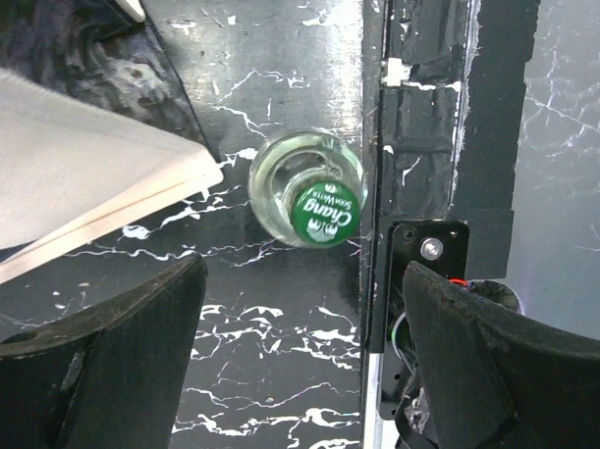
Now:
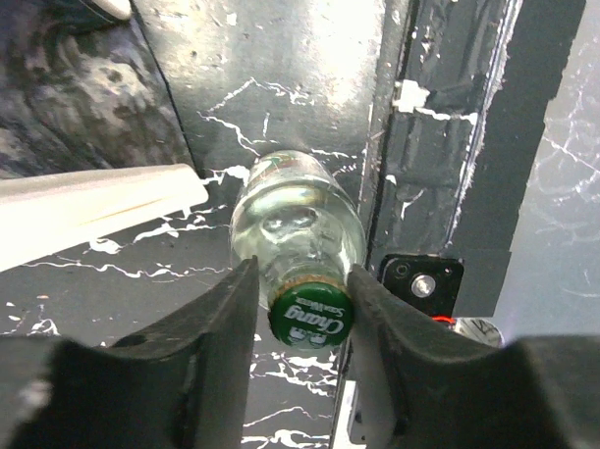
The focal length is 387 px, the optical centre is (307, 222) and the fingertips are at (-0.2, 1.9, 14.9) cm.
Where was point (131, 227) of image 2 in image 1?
[157, 212]
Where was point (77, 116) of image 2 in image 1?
[108, 104]
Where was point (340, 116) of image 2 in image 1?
[334, 95]
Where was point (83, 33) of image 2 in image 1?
[108, 39]
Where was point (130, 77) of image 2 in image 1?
[149, 74]
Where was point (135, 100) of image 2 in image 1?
[154, 92]
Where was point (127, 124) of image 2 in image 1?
[149, 113]
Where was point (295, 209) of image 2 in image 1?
[302, 153]
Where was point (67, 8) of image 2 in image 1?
[92, 8]
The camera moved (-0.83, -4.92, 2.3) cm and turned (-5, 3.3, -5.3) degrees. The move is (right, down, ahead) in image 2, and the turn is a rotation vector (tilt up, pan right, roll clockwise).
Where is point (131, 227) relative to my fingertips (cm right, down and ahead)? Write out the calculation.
Match in image 1: (157, 212)
Lens distortion: small
With the camera's turn undone = (157, 212) rotated by (5, -3.3, 5.3) degrees = (133, 162)
Disparity in y = 162 - 227 = -65 px
Pixels from centre = 162 - 222 = -60 px
Depth = (focal length * move down - pixels from centre * move ahead) / disparity = (387 * (-4.92) - (-60) * 2.3) / (-65) = (-1904.04 - (-138)) / (-65) = -1766.04 / (-65) = 27.2 cm
Right of the camera = (x - centre x) * depth / focal length = (131 - 307) * 27.2 / 387 = -12.4 cm
Down from the camera = (y - centre y) * depth / focal length = (227 - 222) * 27.2 / 387 = 0.4 cm
Offset = (right, down, depth) - fingertips = (-12.4, 0.4, 27.2) - (-0.2, 1.9, 14.9) = (-12.2, -1.5, 12.3) cm
If I closed now, would that point be between the fingertips? no
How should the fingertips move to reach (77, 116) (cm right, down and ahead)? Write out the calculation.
Match in image 1: (108, 104)
Lens distortion: small
With the camera's turn undone = (108, 104) rotated by (5, -3.3, 5.3) degrees = (86, 41)
Disparity in y = 41 - 116 = -75 px
Pixels from centre = 41 - 222 = -181 px
Depth = (focal length * move down - pixels from centre * move ahead) / disparity = (387 * (-4.92) - (-181) * 2.3) / (-75) = (-1904.04 - (-416.3)) / (-75) = -1487.74 / (-75) = 19.8 cm
Right of the camera: about -12.0 cm
Down from the camera: about -5.5 cm
Offset = (right, down, depth) - fingertips = (-12.0, -5.5, 19.8) - (-0.2, 1.9, 14.9) = (-11.8, -7.4, 4.9) cm
If I closed now, would that point be between the fingertips? no
